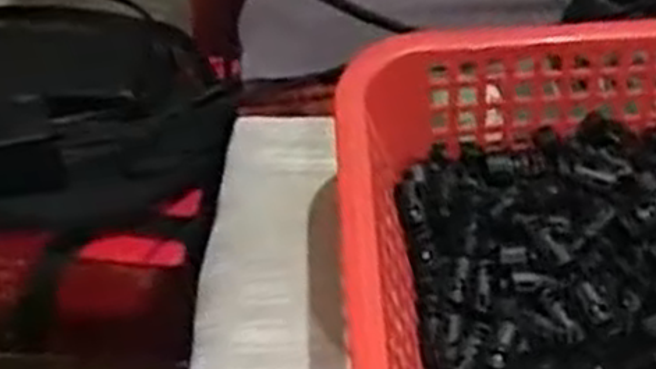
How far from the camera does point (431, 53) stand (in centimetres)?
47.7

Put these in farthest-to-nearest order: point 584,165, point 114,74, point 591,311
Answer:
point 114,74, point 584,165, point 591,311

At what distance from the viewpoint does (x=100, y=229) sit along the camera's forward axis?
771 millimetres

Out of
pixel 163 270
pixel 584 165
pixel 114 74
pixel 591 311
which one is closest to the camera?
pixel 591 311

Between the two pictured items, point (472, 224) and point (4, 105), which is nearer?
point (472, 224)

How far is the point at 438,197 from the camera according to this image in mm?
479

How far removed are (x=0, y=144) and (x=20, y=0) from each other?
0.196 meters

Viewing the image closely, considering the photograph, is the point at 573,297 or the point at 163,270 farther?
the point at 163,270

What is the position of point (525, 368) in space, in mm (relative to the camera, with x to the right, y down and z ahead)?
(77, 72, 422)

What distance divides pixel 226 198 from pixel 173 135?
296 millimetres

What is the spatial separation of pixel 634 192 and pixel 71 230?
0.433m

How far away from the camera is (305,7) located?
0.601 m

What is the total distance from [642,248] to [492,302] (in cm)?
7.0

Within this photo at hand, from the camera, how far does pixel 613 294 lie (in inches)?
17.63

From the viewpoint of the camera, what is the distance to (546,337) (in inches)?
16.79

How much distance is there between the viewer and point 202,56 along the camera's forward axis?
0.881 meters

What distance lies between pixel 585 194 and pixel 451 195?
5.9 centimetres

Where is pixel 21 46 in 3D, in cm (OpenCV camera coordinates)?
(-22.6, -10.3, 86.8)

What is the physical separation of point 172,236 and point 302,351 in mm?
314

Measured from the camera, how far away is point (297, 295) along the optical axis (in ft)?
1.598

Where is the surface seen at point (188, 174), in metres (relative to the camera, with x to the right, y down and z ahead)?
(-0.094, -0.006, 0.778)

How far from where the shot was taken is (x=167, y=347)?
822 mm
